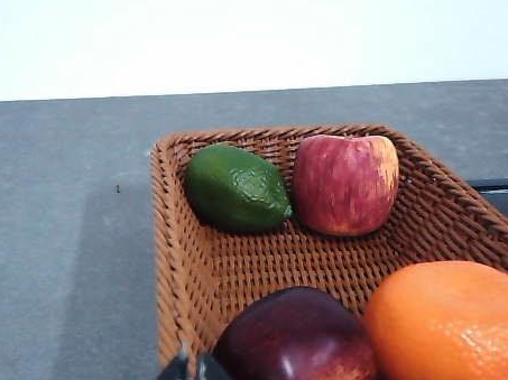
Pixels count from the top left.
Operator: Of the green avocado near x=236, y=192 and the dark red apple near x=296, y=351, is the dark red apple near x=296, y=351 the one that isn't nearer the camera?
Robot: no
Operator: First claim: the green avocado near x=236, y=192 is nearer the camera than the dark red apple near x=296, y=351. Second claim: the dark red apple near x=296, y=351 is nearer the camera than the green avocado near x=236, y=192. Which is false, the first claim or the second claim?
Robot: the first claim
